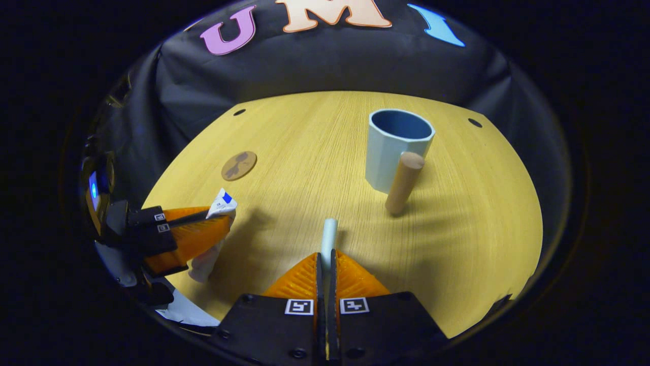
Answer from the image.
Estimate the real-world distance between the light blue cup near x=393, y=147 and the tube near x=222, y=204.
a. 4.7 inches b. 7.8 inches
b. 7.8 inches
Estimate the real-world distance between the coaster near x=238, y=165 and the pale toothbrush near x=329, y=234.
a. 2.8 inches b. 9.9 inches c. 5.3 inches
b. 9.9 inches
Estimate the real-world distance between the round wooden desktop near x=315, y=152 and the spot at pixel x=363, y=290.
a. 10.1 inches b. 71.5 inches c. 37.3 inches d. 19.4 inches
a. 10.1 inches
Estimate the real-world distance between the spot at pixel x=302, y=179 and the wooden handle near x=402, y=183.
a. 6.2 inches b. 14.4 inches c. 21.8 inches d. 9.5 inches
a. 6.2 inches
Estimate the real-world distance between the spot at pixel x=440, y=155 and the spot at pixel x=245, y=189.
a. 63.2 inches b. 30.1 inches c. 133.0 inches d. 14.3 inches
d. 14.3 inches
